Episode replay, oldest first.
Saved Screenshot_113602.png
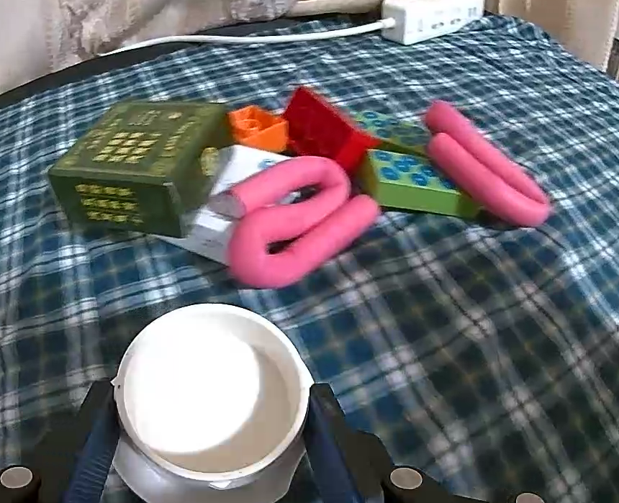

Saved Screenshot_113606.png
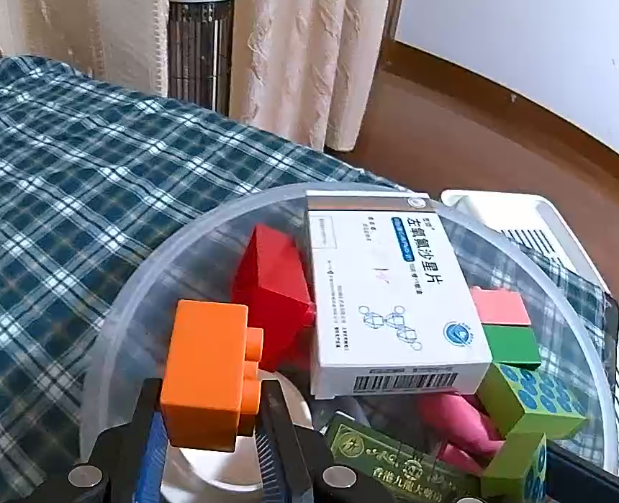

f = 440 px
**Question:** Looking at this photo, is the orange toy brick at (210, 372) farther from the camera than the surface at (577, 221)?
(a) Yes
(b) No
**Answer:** b

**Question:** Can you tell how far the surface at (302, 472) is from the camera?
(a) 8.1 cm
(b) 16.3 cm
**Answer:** a

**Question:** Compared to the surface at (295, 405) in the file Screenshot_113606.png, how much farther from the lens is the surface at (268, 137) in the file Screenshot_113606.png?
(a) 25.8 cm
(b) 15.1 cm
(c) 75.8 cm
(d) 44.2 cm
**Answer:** b

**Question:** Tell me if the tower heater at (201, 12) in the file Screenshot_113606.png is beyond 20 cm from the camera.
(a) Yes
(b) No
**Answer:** a

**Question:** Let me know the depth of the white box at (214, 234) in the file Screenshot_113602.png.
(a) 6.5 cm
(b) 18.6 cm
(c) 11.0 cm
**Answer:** b

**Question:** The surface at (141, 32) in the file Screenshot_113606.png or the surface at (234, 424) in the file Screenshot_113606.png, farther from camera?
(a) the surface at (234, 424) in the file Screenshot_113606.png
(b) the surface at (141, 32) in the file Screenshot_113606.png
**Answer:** b

